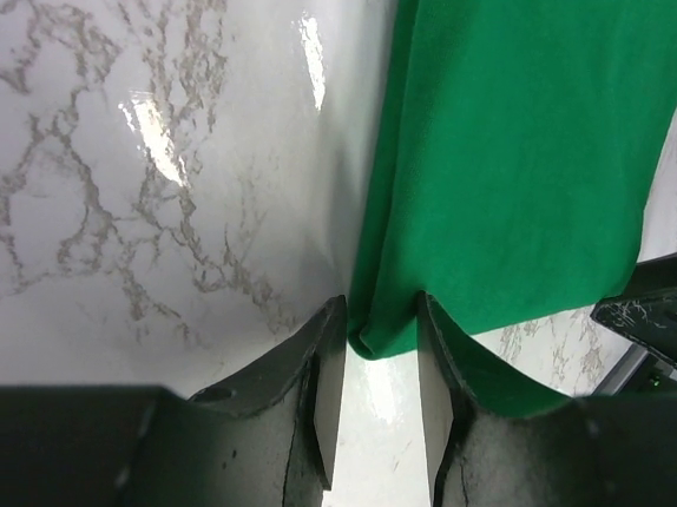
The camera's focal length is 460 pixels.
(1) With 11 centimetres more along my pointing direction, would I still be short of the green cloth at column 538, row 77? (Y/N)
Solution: N
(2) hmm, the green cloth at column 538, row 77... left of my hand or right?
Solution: right
